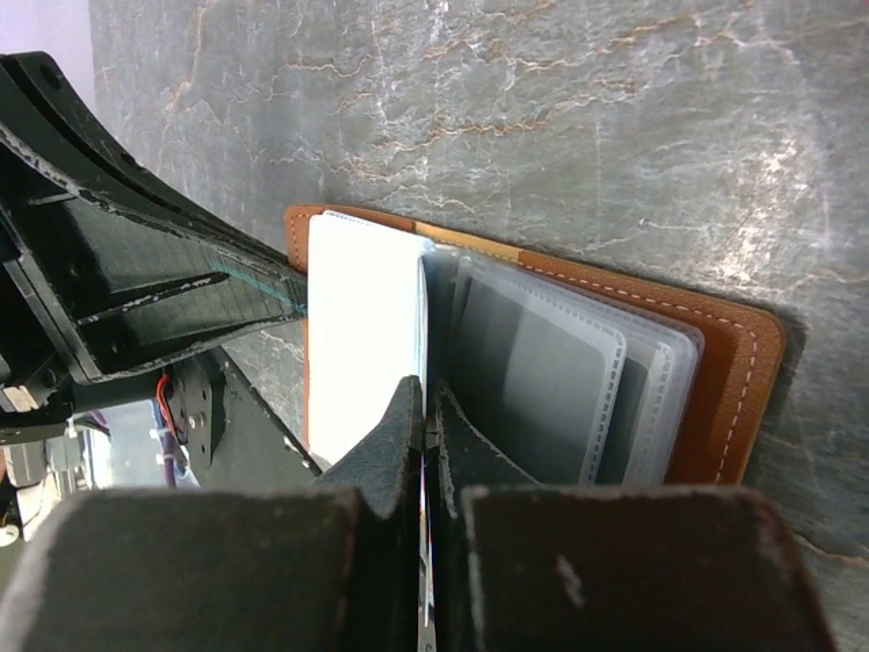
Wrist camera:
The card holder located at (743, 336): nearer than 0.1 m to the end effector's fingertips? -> yes
